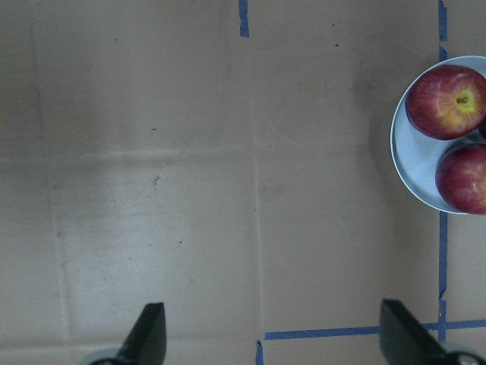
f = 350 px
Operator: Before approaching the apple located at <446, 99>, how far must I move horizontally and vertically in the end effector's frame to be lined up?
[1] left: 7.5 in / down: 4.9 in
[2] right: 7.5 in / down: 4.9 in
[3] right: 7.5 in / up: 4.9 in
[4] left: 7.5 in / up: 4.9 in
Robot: [3] right: 7.5 in / up: 4.9 in
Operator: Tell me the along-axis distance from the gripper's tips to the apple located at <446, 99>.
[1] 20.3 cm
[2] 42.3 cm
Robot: [1] 20.3 cm
